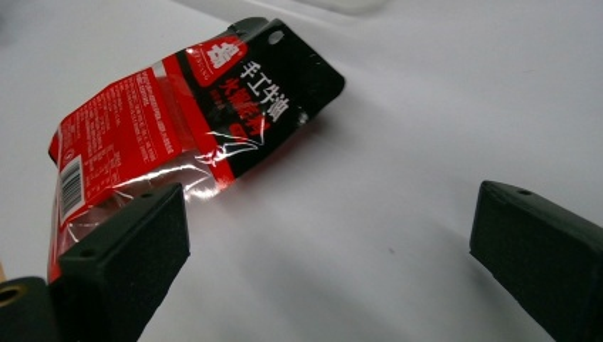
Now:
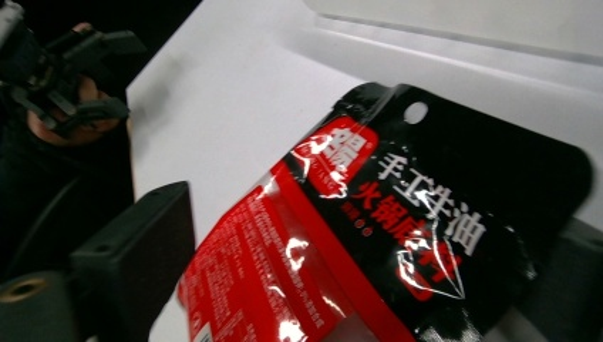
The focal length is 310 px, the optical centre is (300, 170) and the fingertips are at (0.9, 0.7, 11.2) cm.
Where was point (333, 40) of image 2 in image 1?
out of view
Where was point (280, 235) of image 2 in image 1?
[157, 101]
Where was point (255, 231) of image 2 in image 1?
[137, 96]
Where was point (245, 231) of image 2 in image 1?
[128, 95]
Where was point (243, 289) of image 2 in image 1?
[117, 132]
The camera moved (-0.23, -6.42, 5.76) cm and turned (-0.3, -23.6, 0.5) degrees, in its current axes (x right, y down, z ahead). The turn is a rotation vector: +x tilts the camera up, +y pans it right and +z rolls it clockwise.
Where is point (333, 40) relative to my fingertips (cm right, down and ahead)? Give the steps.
Match in image 1: out of view, so can't triangulate
Estimated depth ≈ 20.4 cm
Right of the camera = (x - centre x) × depth / focal length = (333 - 300) × 20.4 / 310 = 2.2 cm
Down from the camera = (y - centre y) × depth / focal length = (40 - 170) × 20.4 / 310 = -8.6 cm
Offset = (right, down, depth) - fingertips = (2.2, -8.6, 20.4) - (0.9, 0.7, 11.2) = (1.3, -9.3, 9.2) cm
If I closed now, would that point be between the fingertips? no
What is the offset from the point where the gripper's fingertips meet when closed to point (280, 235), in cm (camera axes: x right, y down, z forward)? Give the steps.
Match in image 1: (157, 101)
Lens distortion: small
Without the rotation = (157, 101) rotated by (0.3, 23.6, -0.5) degrees = (293, 106)
Shift in y = 106 - 235 = -129 px
Pixels from centre = 106 - 170 = -64 px
Depth = (focal length × move down - pixels from centre × move ahead) / shift = (310 × (-6.42) - (-64) × 5.76) / (-129) = (-1990.2 - (-368.64)) / (-129) = -1621.56 / (-129) = 12.6 cm
Right of the camera = (x - centre x) × depth / focal length = (280 - 300) × 12.6 / 310 = -0.8 cm
Down from the camera = (y - centre y) × depth / focal length = (235 - 170) × 12.6 / 310 = 2.6 cm
Offset = (right, down, depth) - fingertips = (-0.8, 2.6, 12.6) - (0.9, 0.7, 11.2) = (-1.7, 1.9, 1.4) cm
If I closed now, would that point be between the fingertips? no
